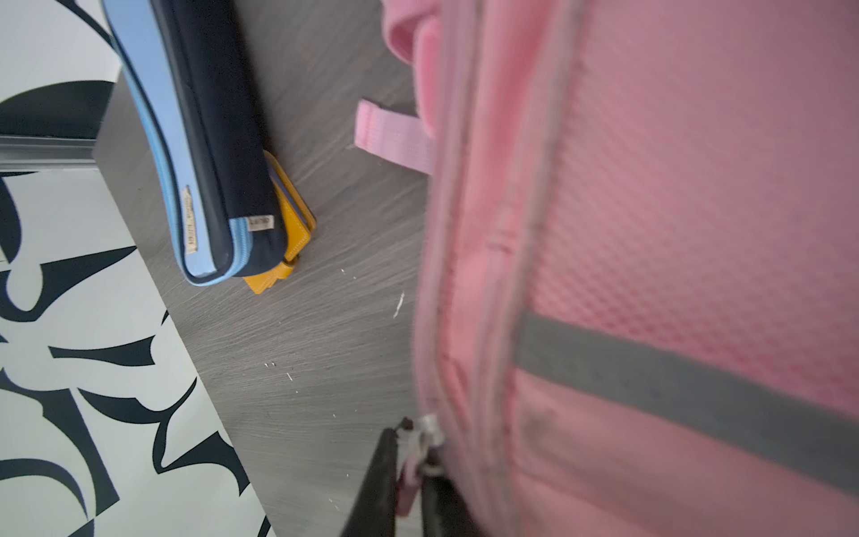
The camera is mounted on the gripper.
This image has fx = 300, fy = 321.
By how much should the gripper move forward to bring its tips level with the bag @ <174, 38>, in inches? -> 6.6 inches
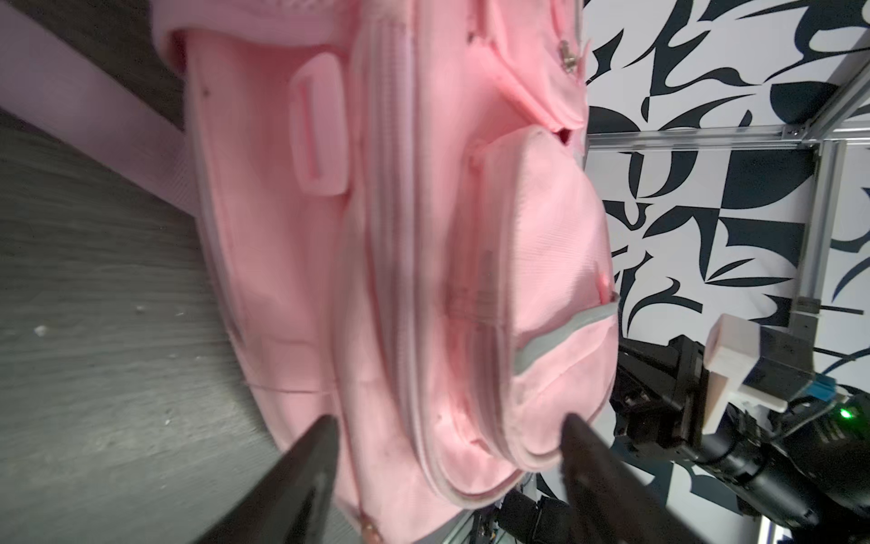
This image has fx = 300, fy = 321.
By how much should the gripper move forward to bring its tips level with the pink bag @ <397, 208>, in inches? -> 1.2 inches
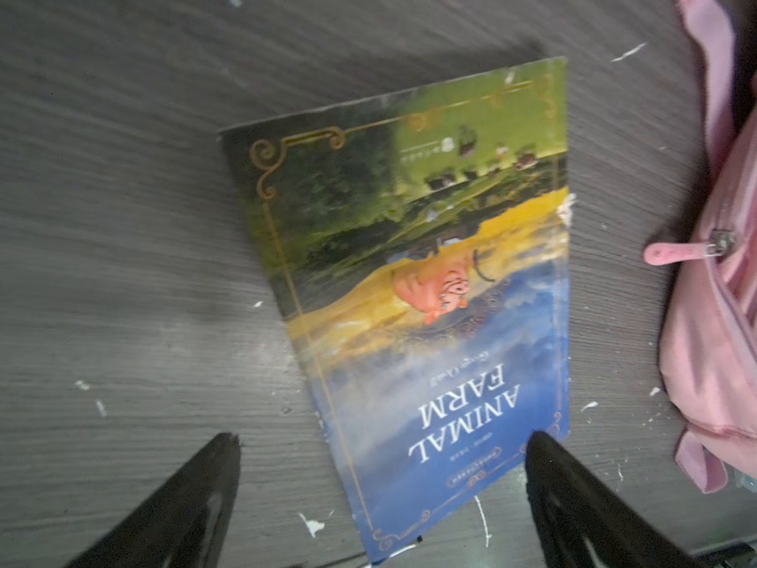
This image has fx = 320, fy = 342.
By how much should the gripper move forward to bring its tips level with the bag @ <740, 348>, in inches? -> 3.7 inches
